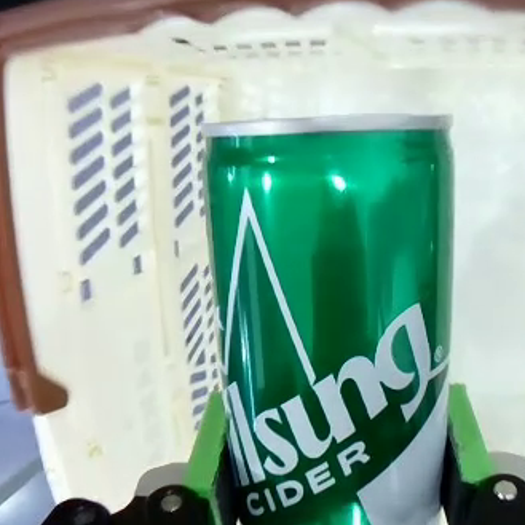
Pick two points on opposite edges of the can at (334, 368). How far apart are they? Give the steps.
Physical span ≈ 4.5 cm
Edge pixels: (222, 374), (447, 363)
Apparent span = √((447 − 222)² + (374 − 363)²) = 225 px
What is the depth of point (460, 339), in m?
0.366
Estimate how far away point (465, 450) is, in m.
0.119
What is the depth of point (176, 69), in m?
0.295
